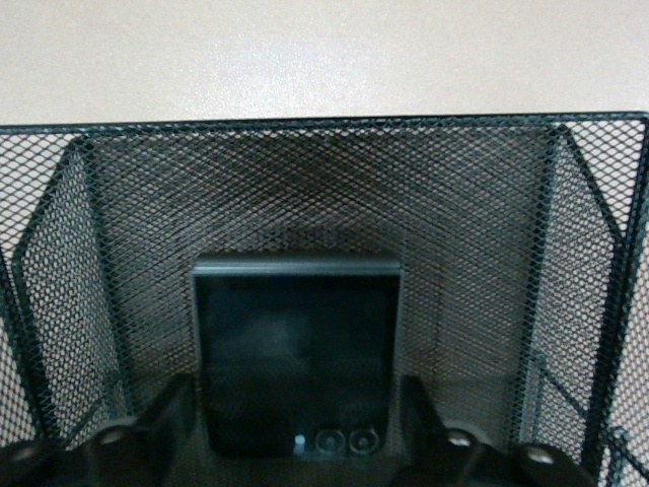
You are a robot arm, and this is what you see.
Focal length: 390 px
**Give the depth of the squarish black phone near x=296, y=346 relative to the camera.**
155 mm

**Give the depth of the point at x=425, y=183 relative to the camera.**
207 mm

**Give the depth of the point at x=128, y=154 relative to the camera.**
196 mm

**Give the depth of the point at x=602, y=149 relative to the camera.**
169 mm

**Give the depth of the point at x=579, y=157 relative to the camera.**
185 mm

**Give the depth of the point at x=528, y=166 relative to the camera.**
207 mm

